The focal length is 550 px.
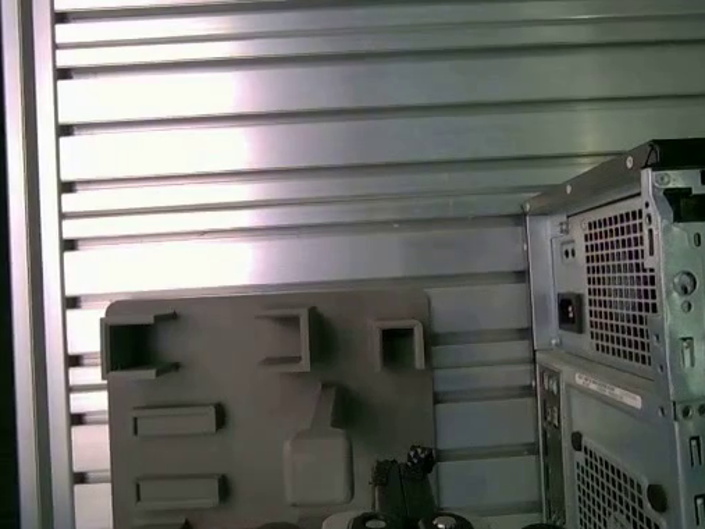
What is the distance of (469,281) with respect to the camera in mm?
381

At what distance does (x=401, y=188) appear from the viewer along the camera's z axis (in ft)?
1.25

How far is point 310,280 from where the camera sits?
1.247 feet

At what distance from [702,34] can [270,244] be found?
1.128 feet

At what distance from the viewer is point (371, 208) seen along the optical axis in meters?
0.38

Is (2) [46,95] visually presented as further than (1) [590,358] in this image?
Yes

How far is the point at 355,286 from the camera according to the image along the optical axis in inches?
14.95

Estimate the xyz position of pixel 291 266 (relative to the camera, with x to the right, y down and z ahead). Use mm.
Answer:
(-42, 1, 381)

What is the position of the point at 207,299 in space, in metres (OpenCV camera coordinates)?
(-0.098, 0.024, 0.374)

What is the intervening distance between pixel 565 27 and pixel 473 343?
0.23 m

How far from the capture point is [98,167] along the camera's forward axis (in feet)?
1.26

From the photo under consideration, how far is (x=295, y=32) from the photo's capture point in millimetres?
387

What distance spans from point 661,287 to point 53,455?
0.38 m

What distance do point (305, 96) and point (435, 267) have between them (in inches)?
5.90

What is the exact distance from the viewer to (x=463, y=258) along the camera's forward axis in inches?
14.96

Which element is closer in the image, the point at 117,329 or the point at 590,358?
the point at 590,358

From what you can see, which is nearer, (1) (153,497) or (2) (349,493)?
(2) (349,493)

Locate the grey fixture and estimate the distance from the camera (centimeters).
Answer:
(256,415), 36.9 centimeters
